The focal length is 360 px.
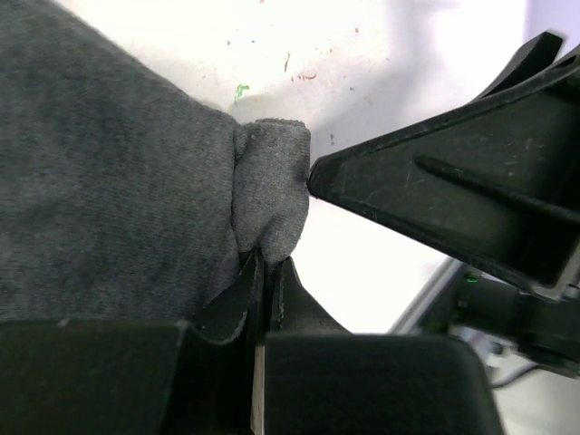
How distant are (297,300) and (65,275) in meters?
0.070

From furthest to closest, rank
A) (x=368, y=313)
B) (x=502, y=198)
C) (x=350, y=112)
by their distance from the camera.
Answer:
(x=368, y=313) → (x=350, y=112) → (x=502, y=198)

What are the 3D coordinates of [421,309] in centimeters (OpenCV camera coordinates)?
(13.1, 8.8, 34.7)

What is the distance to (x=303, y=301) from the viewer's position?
9.4 cm

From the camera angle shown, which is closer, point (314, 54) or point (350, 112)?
point (314, 54)

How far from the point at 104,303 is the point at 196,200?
0.046 metres

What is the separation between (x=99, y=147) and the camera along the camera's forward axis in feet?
0.352

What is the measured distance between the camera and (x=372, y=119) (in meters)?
0.227

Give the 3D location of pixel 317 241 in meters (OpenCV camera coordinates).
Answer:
(0.017, 0.013, 0.206)

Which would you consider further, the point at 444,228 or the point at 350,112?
the point at 350,112

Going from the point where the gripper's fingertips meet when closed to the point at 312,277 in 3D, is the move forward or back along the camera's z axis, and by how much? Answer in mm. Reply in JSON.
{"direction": "forward", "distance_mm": 59}

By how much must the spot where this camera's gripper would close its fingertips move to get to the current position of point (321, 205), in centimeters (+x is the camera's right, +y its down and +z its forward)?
(2.4, -2.6, 5.2)

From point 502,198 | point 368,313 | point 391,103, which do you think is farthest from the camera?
point 368,313

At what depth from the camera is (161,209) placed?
125 mm

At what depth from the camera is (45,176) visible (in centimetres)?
9.8

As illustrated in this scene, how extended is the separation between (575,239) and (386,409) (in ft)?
0.334

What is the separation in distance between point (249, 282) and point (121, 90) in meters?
0.072

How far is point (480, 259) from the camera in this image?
107mm

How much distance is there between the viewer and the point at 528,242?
112 mm

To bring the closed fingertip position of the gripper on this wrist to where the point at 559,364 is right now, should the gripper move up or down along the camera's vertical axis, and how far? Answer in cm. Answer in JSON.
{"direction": "down", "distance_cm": 11.9}

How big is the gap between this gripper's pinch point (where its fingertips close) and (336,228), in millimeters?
78

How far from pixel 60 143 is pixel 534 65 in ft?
0.593

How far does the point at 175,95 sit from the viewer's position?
0.124 m

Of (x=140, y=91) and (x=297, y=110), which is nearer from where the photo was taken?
(x=140, y=91)

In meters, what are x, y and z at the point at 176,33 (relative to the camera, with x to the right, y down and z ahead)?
(-0.039, -0.065, 0.122)

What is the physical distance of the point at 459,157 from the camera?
11.0cm

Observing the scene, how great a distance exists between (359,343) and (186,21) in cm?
13.0
